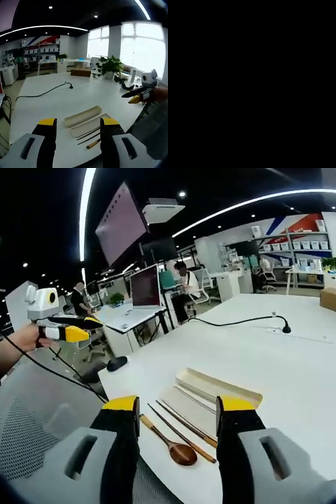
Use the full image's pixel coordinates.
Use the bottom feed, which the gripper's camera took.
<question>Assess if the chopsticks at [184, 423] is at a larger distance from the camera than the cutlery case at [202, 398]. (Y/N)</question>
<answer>N</answer>
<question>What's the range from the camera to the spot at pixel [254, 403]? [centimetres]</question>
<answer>24.3 centimetres</answer>
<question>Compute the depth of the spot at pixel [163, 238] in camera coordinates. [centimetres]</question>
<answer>217.9 centimetres</answer>
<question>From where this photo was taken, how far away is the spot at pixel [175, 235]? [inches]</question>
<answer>188.5 inches</answer>
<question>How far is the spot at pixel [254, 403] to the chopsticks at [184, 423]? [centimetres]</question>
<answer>15.3 centimetres</answer>
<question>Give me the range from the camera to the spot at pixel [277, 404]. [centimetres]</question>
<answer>22.5 centimetres</answer>
